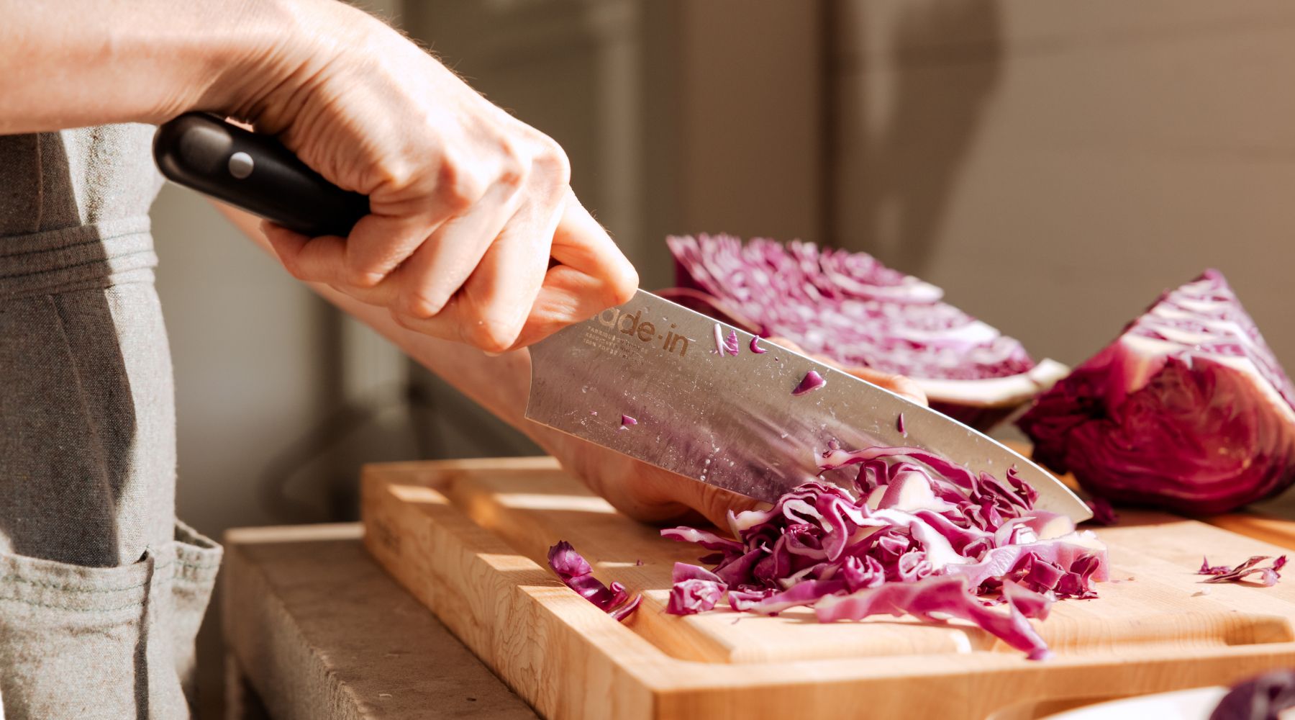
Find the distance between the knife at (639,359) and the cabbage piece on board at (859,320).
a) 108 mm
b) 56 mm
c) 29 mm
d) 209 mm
d
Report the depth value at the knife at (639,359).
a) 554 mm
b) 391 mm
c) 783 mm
a
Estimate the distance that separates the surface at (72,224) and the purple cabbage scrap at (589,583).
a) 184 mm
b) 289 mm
a
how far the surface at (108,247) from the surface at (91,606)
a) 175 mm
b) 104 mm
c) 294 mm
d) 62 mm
b
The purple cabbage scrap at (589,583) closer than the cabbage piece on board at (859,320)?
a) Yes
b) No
a
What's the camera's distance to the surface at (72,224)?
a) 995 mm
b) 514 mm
b
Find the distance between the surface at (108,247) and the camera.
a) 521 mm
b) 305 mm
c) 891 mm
a
